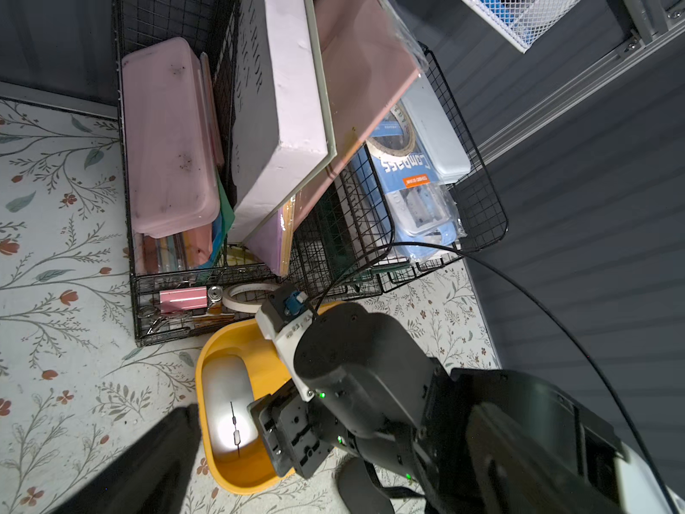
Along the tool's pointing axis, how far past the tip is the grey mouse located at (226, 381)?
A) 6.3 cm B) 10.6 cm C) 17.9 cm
C) 17.9 cm
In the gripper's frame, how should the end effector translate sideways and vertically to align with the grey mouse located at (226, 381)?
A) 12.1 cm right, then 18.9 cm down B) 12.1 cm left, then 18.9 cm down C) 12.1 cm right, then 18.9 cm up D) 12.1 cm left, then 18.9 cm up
B) 12.1 cm left, then 18.9 cm down
